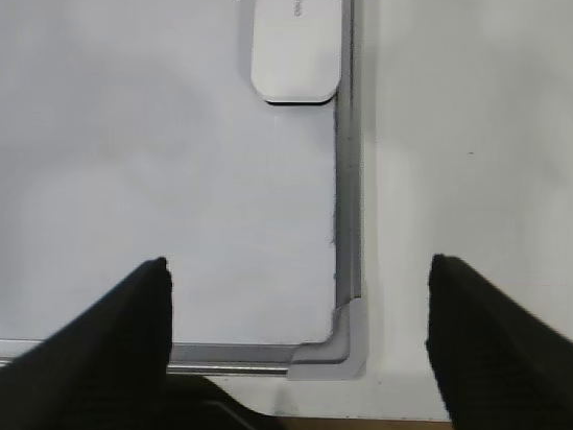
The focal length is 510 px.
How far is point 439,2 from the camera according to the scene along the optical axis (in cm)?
39.1

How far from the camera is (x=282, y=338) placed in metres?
0.33

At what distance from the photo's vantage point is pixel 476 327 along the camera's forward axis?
0.302ft

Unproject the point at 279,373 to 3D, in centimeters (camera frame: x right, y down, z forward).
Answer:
(-0.4, 10.0, 33.2)

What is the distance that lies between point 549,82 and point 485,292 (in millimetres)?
334

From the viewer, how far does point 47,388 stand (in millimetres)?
73

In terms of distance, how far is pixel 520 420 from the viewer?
0.08 meters

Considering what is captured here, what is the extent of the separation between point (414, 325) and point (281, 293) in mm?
90

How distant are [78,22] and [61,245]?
177mm

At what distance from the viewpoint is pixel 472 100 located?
37.2 centimetres

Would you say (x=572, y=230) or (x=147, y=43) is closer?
(x=572, y=230)

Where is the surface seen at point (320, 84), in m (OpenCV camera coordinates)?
(0.024, -0.091, 0.352)

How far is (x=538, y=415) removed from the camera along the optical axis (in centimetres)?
7.1

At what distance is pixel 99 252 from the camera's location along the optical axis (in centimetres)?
35.6

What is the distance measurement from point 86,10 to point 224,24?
0.11 meters

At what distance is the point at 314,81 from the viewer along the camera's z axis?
13.88 inches

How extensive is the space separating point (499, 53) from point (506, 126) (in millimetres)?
60

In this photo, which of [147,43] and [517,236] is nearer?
[517,236]

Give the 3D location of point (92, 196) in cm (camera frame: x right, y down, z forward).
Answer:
(-13.6, -1.3, 36.6)

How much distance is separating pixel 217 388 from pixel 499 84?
0.957ft
